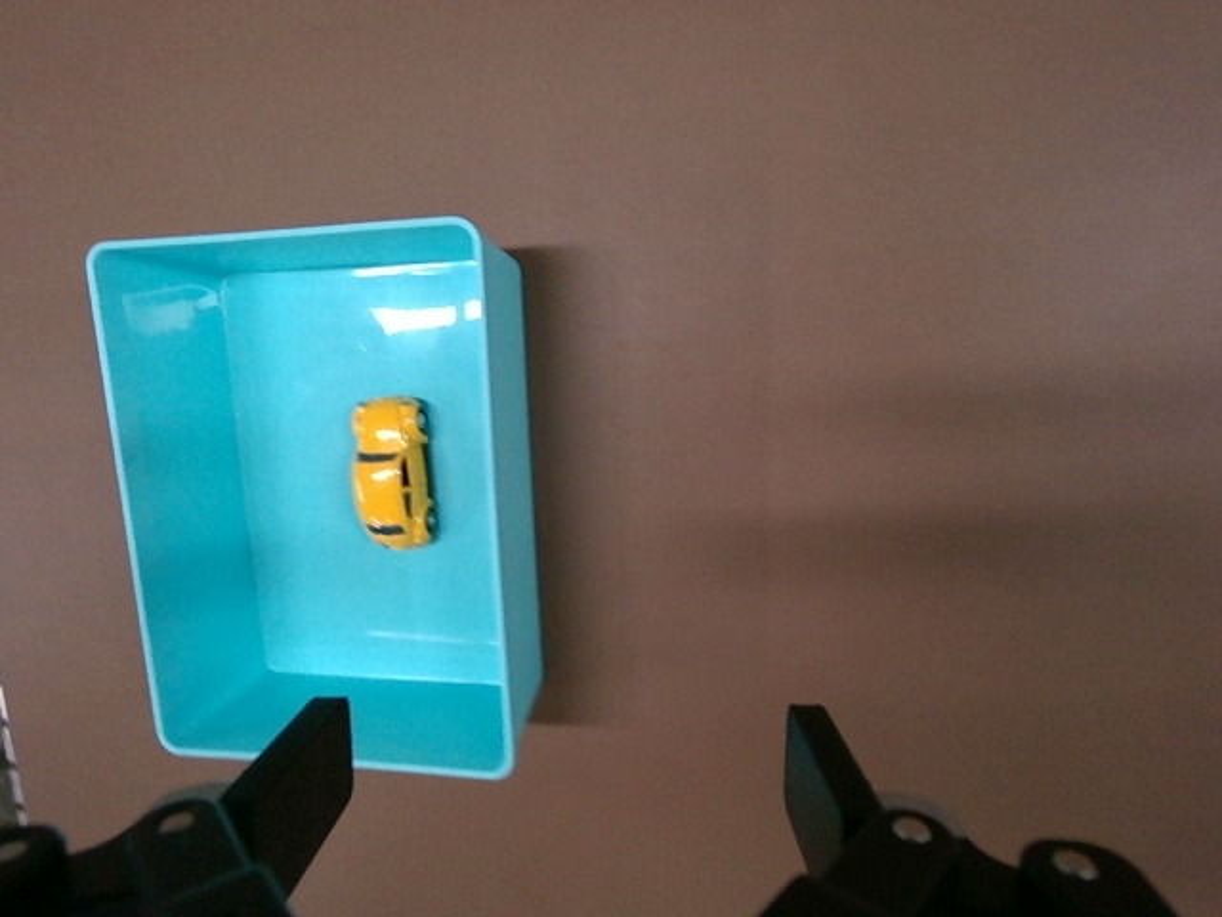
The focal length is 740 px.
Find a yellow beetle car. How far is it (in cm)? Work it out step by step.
Location: (392, 495)
Endpoints: (386, 397), (398, 548)
Span in pixels = sqrt((398 - 386)^2 + (548 - 397)^2) = 151 px
Actual span ≈ 10.2 cm
Depth = focal length * actual span / span in pixels = 740 * 10.2 / 151 = 50.0 cm
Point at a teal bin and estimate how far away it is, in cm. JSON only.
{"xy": [243, 342], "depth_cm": 52.7}
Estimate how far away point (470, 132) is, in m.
0.47
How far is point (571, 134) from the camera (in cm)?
46.2
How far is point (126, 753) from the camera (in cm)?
60.4
